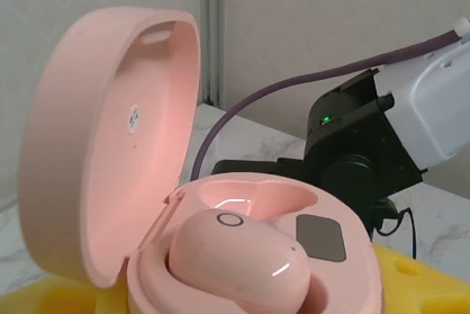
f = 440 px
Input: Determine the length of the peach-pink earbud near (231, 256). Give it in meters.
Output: around 0.020 meters
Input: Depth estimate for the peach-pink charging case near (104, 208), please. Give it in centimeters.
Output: around 7.1 centimeters
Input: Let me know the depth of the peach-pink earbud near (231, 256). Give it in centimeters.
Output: around 6.0 centimeters
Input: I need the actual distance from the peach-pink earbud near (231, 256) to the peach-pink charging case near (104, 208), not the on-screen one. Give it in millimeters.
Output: around 24 millimeters
